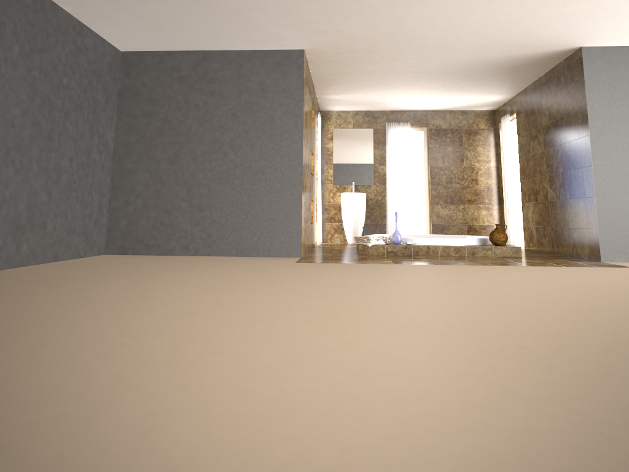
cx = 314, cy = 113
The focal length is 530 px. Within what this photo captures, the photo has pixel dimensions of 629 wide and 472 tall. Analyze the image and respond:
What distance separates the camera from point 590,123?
6192 mm

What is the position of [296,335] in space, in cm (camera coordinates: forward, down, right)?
(206, 86, -7)

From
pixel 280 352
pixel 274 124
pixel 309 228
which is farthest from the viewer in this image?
pixel 309 228

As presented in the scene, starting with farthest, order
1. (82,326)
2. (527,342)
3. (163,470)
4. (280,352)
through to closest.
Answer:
1. (82,326)
2. (527,342)
3. (280,352)
4. (163,470)

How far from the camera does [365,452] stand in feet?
3.42

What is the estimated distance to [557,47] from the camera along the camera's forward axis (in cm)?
642

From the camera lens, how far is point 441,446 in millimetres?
1071

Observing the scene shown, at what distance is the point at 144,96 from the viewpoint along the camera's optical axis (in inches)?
260

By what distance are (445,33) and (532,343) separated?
4.42 meters

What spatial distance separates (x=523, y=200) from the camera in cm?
853

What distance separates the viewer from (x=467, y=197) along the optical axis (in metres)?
9.84

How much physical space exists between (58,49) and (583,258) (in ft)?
20.7

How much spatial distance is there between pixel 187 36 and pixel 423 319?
4.61 m

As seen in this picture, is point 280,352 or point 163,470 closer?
point 163,470

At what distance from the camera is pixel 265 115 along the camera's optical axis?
254 inches

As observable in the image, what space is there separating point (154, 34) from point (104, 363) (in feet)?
16.1

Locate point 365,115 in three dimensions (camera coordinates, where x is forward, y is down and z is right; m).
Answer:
(10.26, 0.04, 0.99)

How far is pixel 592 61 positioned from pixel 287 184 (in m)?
3.92

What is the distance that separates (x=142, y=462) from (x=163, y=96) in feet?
19.3

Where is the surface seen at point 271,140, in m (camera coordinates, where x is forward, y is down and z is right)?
(6.39, 0.32, -0.51)

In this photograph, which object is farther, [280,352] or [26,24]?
[26,24]

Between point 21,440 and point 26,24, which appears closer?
point 21,440

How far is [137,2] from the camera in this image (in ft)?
17.1
